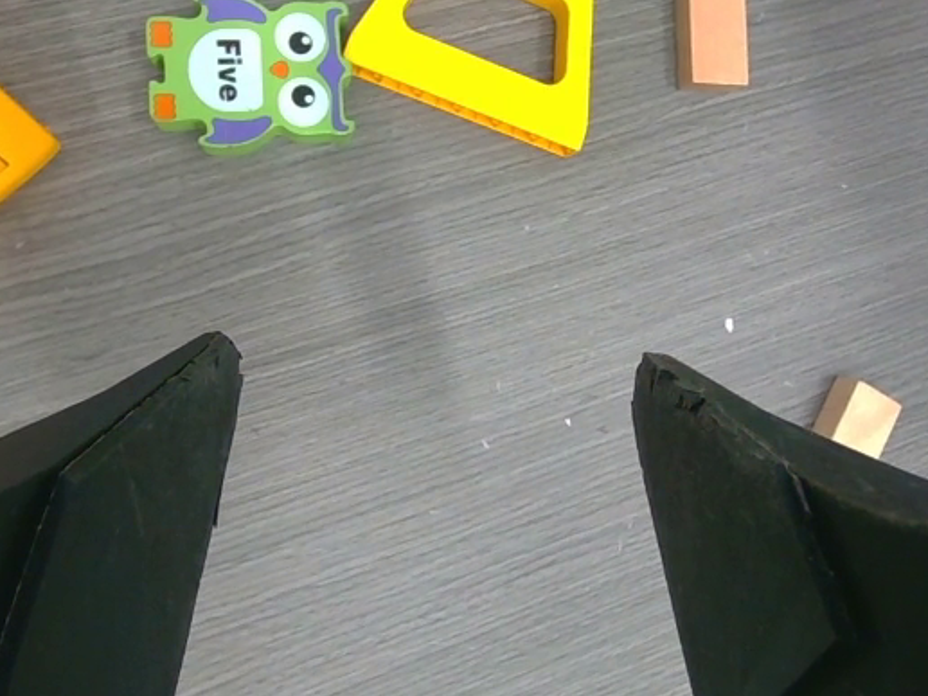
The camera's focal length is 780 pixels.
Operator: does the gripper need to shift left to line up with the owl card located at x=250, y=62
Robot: yep
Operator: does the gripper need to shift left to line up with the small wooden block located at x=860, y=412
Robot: nope
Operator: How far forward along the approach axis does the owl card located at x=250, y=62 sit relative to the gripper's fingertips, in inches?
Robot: 5.8 inches
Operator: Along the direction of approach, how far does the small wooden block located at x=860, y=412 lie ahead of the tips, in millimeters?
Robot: 79 millimeters
